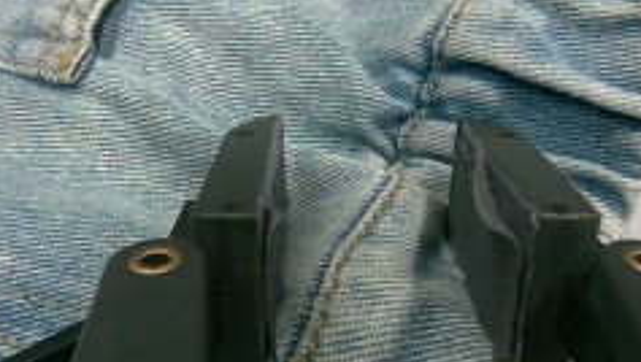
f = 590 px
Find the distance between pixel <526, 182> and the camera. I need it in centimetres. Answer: 8.2 centimeters
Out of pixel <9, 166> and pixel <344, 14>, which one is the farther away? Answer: Pixel <344, 14>
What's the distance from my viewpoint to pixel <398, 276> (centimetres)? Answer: 9.7 centimeters
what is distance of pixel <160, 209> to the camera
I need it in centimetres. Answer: 10.0 centimeters
